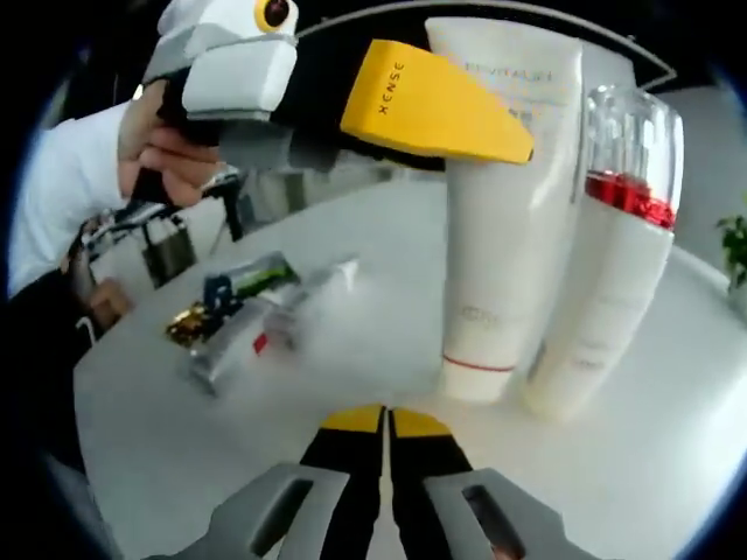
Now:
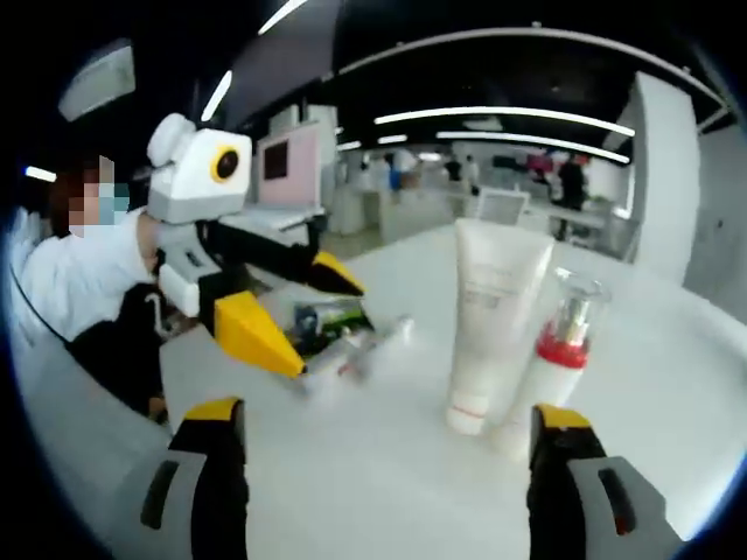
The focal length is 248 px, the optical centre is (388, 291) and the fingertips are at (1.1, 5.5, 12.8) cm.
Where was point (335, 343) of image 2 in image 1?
[248, 304]
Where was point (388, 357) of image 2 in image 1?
[328, 313]
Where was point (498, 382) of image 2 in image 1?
[538, 284]
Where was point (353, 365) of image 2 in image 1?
[276, 330]
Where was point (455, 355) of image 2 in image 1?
[454, 250]
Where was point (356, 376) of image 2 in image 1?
[284, 348]
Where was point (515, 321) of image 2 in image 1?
[562, 153]
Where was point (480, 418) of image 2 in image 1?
[503, 371]
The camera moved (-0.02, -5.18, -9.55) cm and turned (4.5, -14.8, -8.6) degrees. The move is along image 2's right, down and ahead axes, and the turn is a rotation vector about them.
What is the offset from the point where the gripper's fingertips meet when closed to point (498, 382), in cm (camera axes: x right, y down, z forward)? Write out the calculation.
Same point in image 1: (538, 284)
Lens distortion: large, but it mostly cancels out here
With the camera's turn undone = (538, 284) rotated by (-4.5, 14.8, 8.6) degrees = (643, 338)
Disparity in x = 643 - 498 = 145 px
Pixels from centre = 643 - 388 = 255 px
Depth = (focal length * move right - pixels from centre * move ahead) / disparity = (248 * (-0.02) - 255 * (-9.55)) / 145 = (-4.96 - (-2435.25)) / 145 = 2430.29 / 145 = 16.8 cm
Right of the camera ~ 8.5 cm
Down from the camera ~ 6.9 cm
Offset = (right, down, depth) - fingertips = (8.5, 6.9, 16.8) - (1.1, 5.5, 12.8) = (7.4, 1.4, 4.0) cm
Is that point where the fingertips would close? no
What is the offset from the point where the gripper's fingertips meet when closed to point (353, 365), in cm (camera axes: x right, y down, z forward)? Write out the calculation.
Same point in image 1: (276, 330)
Lens distortion: too large to triangulate
Depth by eye ~ 28.5 cm
Right of the camera ~ -4.2 cm
Down from the camera ~ 8.8 cm
Offset = (right, down, depth) - fingertips = (-4.2, 8.8, 28.5) - (1.1, 5.5, 12.8) = (-5.3, 3.3, 15.7) cm
Is that point where the fingertips would close? no
